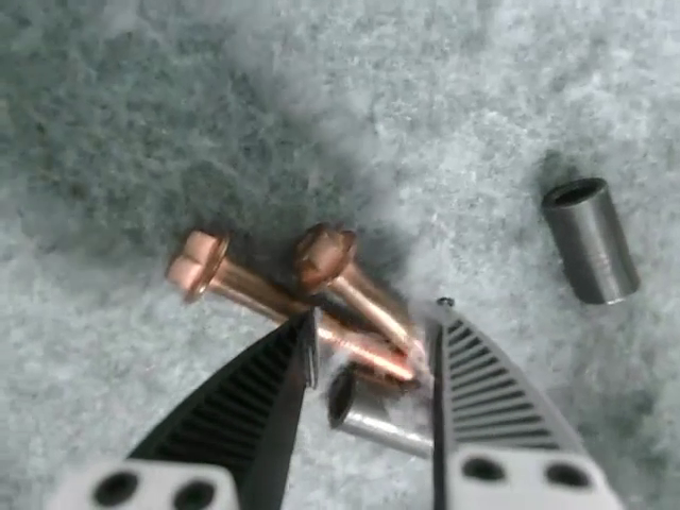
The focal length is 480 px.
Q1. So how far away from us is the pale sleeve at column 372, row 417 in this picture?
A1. The pale sleeve at column 372, row 417 sits about 13.3 cm away.

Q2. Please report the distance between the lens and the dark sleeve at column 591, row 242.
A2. 13.2 cm.

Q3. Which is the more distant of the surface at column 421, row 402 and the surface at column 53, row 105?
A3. The surface at column 421, row 402 sits farther back.

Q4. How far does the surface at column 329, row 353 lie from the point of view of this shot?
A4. Somewhere near 13.5 cm.

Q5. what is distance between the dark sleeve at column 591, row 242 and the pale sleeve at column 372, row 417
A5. It comes to 7.7 cm.

